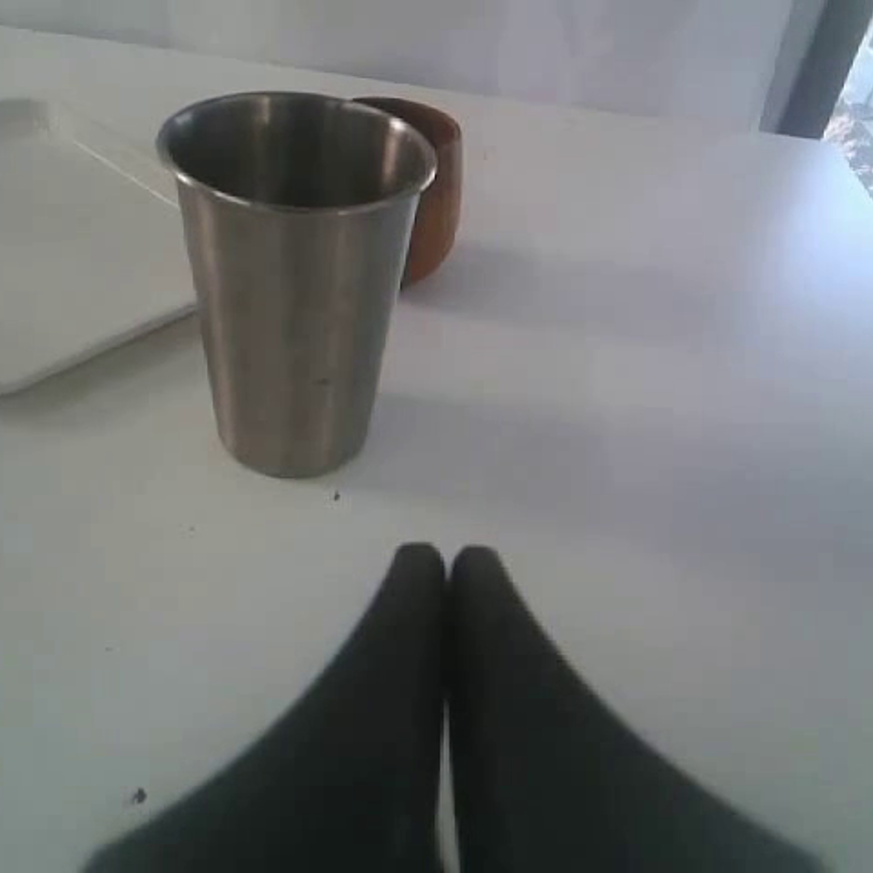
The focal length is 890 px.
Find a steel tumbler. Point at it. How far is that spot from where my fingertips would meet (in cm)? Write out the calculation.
Where the fingertips would meet: at (449, 648), depth: about 12.0 cm
Steel tumbler: at (301, 273), depth: about 26.6 cm
Ahead = object depth - fingertip depth = 26.6 - 12.0 = 14.6 cm
Right of the fingertips: about -4.2 cm
Down from the fingertips: about -7.0 cm
Distance = sqrt(ahead^2 + right^2 + down^2) = sqrt(14.6^2 + (-4.2)^2 + (-7.0)^2) = 16.7 cm
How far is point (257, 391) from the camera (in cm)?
31.0
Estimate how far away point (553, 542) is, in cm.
33.6
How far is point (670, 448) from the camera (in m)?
0.388
